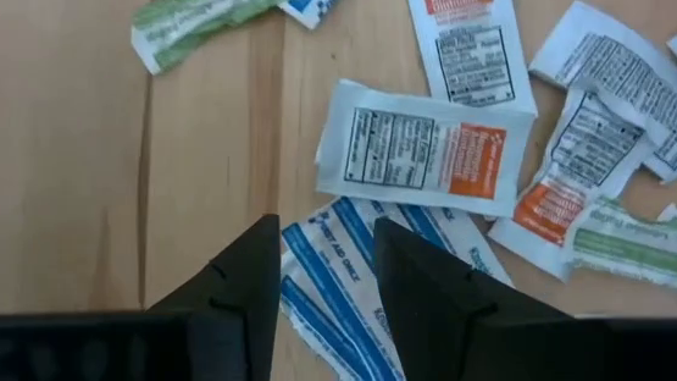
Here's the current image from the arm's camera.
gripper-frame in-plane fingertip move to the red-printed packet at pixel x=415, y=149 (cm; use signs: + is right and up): 2.8, 1.7
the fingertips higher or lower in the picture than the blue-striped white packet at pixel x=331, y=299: higher
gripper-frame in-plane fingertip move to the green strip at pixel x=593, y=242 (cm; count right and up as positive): 8.4, -1.0
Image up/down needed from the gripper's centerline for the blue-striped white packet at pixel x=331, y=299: down
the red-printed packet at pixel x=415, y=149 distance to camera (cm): 12.5
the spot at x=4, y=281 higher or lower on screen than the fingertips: lower
